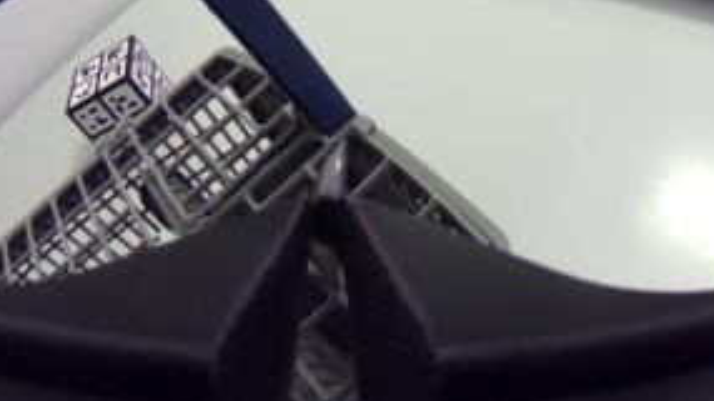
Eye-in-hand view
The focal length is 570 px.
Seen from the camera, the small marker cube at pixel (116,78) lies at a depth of 36.7 cm.
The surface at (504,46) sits 32.3 cm from the camera.
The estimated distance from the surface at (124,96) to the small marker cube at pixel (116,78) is 1.4 cm.
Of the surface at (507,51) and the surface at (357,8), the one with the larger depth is the surface at (357,8).
